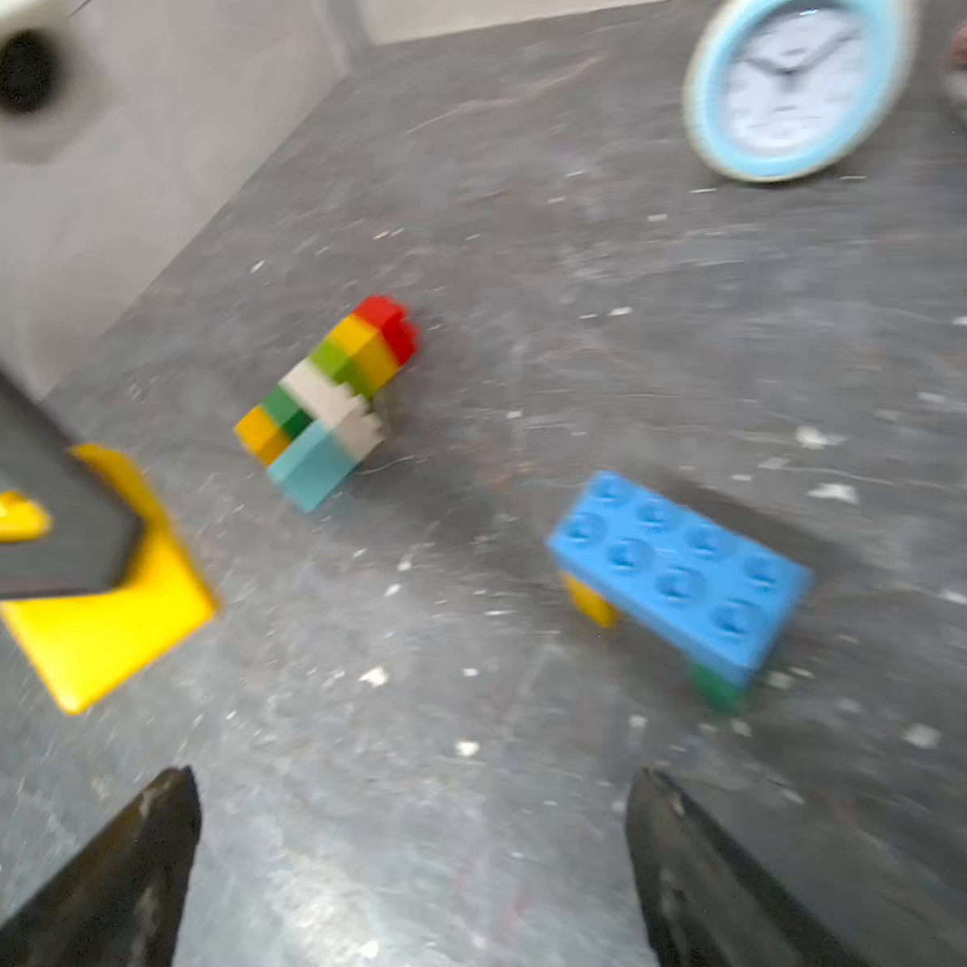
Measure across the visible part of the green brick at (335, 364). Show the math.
True size ≈ 4.2 cm
Opposite edges: (317, 346), (369, 398)
Apparent size = √((369 − 317)² + (398 − 346)²) = 74 px
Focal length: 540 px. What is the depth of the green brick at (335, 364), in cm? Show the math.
Distance from the camera = focal length × true size / apparent size = 540 × 4.2 / 74 = 30.6 cm
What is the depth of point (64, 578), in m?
0.09
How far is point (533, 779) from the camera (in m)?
0.20
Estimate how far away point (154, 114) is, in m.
0.58
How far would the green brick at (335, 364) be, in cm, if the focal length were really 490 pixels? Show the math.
Distance from the camera = focal length × true size / apparent size = 490 × 4.2 / 74 = 27.8 cm
